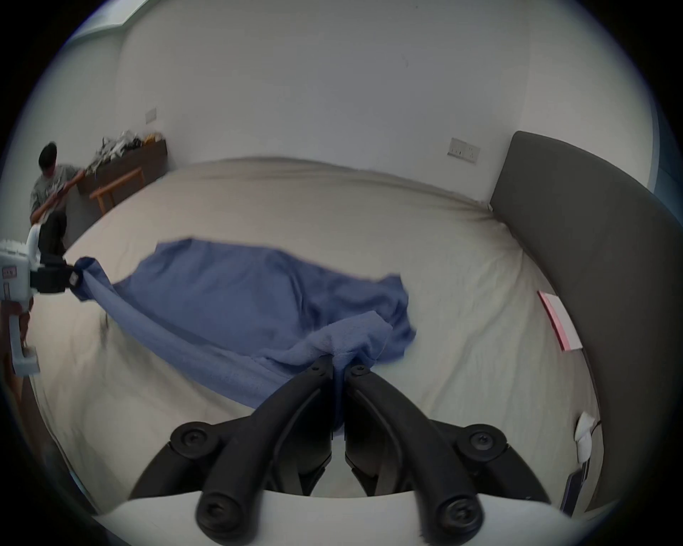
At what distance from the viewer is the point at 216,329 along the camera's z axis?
9.22 inches

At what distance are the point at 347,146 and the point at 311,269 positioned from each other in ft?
2.81

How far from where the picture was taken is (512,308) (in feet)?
1.11

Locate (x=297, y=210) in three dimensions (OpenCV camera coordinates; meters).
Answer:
(-0.120, -0.172, 0.533)

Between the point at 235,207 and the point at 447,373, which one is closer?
the point at 447,373

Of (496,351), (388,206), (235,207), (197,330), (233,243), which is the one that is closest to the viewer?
(197,330)

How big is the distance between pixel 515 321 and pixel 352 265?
14.64 inches

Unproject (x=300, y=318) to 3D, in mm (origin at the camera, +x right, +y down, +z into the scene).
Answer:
(-54, 60, 261)

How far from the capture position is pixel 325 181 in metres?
0.75

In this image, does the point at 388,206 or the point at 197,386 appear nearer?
the point at 197,386

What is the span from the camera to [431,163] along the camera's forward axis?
2.884ft

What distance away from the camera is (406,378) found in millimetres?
229

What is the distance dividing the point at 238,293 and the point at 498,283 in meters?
0.55

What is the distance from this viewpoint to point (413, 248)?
0.46 m

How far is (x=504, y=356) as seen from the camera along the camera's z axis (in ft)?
0.83

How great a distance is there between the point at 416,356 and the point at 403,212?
1.582 feet

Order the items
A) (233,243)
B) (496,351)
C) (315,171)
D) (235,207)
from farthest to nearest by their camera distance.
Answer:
1. (315,171)
2. (235,207)
3. (233,243)
4. (496,351)

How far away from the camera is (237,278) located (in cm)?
30.3

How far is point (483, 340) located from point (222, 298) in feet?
1.41

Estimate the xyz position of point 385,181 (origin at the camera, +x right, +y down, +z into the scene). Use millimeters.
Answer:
(203, -421, 848)

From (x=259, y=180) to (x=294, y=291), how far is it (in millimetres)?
641

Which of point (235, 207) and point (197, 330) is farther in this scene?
point (235, 207)

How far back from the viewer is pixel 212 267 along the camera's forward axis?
0.32 meters
